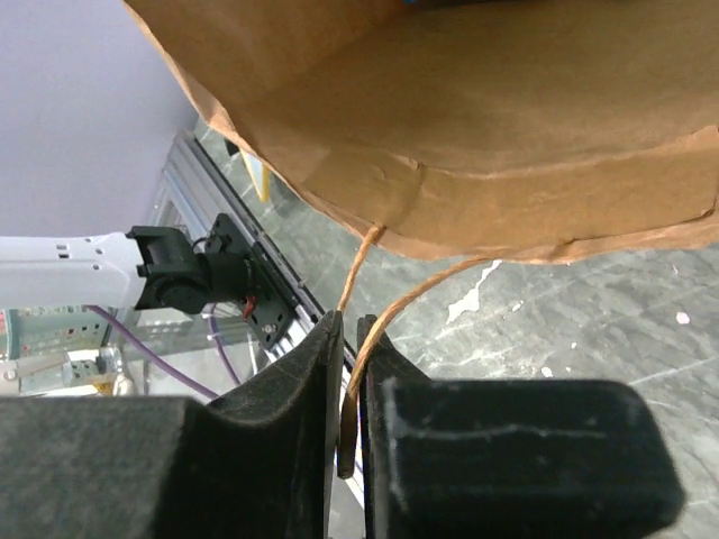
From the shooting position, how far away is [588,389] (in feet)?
0.108

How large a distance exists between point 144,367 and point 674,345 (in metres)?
0.787

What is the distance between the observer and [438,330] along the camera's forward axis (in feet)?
1.269

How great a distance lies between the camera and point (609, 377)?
30.0 cm

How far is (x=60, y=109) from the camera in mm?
583

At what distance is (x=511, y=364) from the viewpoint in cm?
34.3

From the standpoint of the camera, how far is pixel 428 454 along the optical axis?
3.1 cm

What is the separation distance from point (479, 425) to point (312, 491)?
7.1 centimetres

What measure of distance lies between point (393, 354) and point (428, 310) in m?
0.297

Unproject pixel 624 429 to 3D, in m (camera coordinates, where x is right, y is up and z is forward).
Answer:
(0.018, -0.012, 0.031)

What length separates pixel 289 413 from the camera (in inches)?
2.59

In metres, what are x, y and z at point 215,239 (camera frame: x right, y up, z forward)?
(-0.206, 0.036, 0.594)

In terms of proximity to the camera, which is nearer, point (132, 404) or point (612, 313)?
point (132, 404)

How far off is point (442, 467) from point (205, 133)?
70.6cm

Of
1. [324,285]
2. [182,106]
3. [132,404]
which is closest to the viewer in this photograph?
[132,404]

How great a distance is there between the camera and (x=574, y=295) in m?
0.313

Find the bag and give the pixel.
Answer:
[483, 146]
